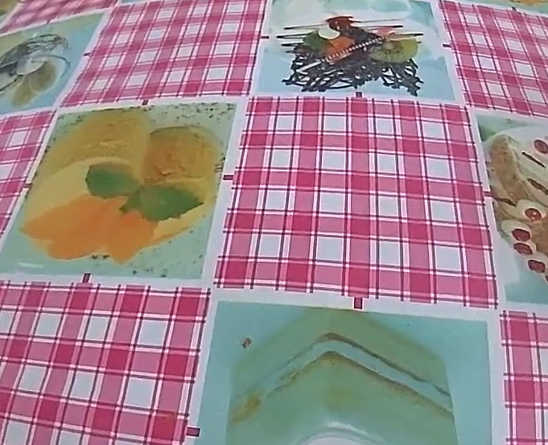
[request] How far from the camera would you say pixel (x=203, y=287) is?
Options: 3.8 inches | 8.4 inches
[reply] 8.4 inches
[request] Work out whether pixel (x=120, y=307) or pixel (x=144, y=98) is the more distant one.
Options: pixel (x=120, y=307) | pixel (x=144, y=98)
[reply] pixel (x=144, y=98)
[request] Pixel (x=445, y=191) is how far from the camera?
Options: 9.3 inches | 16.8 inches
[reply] 9.3 inches
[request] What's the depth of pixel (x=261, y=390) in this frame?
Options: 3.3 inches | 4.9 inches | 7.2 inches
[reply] 7.2 inches
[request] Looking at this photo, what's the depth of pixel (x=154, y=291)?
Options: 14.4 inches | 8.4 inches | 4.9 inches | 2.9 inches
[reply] 8.4 inches
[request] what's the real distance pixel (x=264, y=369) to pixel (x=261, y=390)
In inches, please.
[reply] 0.3 inches
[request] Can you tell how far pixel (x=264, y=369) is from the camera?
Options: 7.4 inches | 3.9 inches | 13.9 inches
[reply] 7.4 inches
